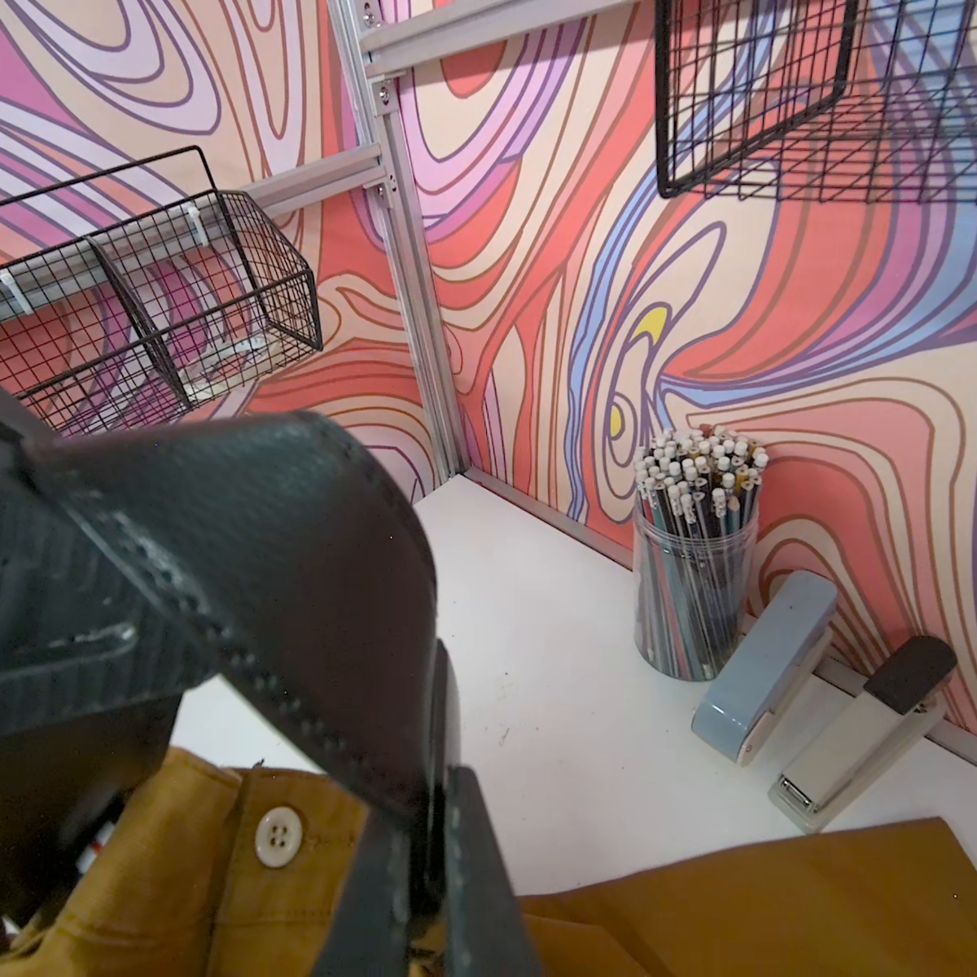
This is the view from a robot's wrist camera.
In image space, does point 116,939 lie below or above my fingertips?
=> below
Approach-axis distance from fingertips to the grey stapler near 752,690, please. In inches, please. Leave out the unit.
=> 9.1
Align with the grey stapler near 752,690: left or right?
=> right
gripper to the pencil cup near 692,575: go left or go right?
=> right
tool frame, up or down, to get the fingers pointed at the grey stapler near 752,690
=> down
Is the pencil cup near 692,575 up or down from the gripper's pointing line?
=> down
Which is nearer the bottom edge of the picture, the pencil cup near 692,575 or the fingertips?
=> the fingertips
